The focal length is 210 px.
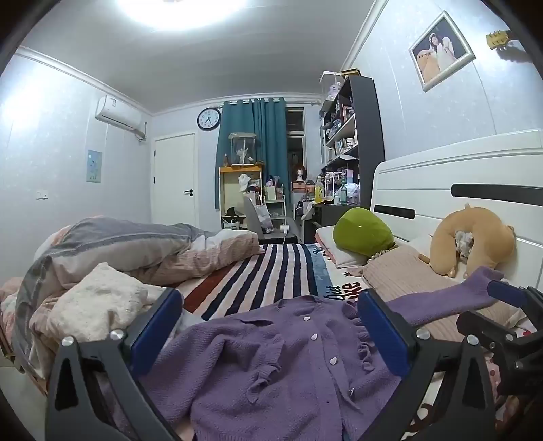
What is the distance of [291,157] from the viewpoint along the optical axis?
323.8 centimetres

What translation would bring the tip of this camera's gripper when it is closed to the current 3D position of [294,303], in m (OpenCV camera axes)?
(0.082, 0.212, 0.532)

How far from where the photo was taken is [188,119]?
310.4 centimetres

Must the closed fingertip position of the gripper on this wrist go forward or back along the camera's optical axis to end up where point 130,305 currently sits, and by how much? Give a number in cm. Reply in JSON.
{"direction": "forward", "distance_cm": 14.3}

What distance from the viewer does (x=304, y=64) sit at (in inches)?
83.45

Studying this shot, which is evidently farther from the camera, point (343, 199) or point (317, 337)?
point (343, 199)

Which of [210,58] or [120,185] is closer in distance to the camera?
[210,58]

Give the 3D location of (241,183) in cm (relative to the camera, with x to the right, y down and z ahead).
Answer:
(-40.6, -66.8, 294.4)

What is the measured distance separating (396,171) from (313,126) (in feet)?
7.70

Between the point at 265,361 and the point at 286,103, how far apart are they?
361.3 cm

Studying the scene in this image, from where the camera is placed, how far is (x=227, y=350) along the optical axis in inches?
14.32

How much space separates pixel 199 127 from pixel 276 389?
12.145 feet

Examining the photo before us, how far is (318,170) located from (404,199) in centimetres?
224.9

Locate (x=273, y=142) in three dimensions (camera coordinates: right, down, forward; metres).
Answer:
(0.055, -1.341, 3.044)

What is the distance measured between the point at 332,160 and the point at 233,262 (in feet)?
6.42

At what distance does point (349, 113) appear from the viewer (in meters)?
1.82

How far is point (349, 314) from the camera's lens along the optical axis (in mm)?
529

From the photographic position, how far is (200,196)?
3301 mm

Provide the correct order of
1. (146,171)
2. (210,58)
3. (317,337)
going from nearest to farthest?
1. (317,337)
2. (210,58)
3. (146,171)

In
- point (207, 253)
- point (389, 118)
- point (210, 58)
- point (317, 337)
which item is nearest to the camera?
point (317, 337)

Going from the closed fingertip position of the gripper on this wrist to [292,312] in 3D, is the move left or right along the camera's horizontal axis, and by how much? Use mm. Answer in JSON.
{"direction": "right", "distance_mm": 70}

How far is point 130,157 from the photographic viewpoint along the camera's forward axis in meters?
2.67

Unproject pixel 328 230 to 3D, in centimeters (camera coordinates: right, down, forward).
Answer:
(43.6, 1.2, 150.1)

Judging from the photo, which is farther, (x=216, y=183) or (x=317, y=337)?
(x=216, y=183)

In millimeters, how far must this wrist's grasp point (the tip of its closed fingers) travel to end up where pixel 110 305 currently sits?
300

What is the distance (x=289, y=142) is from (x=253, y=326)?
10.541 ft

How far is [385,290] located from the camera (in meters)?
0.62
